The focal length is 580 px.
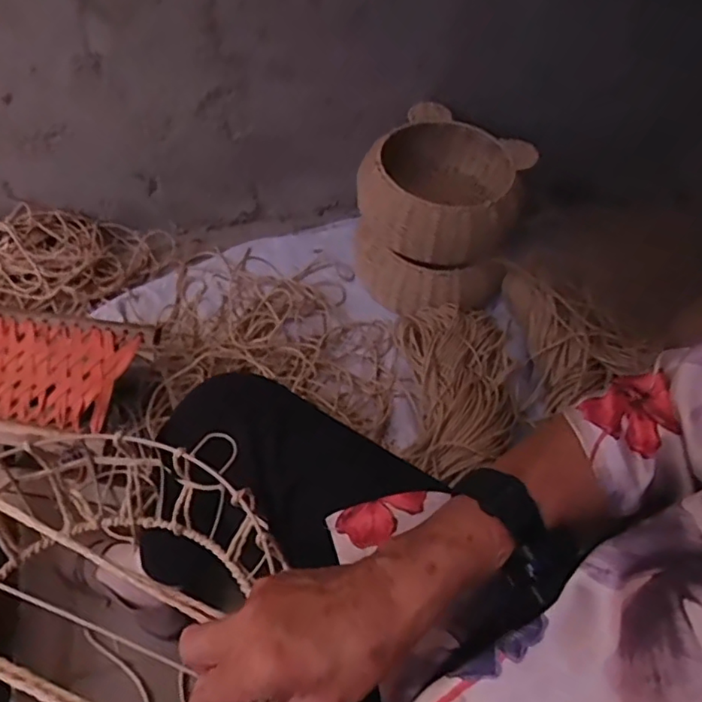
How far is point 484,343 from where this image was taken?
1.102 metres

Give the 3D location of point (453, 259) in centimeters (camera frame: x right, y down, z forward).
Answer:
(20.2, -18.0, 113.6)

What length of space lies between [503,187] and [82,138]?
0.868 m

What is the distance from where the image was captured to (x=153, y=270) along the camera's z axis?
1224mm

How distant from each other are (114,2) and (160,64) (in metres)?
0.117

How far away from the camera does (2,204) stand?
3.746 feet

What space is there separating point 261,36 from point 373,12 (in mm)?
227

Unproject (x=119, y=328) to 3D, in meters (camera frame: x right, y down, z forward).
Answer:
(-0.360, -0.036, 0.897)

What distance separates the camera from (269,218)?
136.8cm

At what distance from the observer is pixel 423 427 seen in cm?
104.3

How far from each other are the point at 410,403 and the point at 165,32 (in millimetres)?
774

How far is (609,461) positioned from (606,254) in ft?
3.500

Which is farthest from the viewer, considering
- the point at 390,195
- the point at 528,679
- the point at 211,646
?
the point at 390,195

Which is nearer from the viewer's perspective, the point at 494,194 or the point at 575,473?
the point at 575,473

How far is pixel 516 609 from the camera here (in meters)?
0.349

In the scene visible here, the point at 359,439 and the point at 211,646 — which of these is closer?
the point at 211,646

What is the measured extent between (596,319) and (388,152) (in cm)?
58.3

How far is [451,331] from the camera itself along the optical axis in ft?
3.596

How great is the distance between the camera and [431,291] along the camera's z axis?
1.150 metres

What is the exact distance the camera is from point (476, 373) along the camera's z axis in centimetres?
104.1

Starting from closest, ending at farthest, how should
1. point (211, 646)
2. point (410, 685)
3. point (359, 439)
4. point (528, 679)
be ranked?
point (528, 679) → point (211, 646) → point (410, 685) → point (359, 439)

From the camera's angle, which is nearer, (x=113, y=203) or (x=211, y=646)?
(x=211, y=646)

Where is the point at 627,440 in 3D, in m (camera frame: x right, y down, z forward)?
(0.166, 0.054, 0.345)
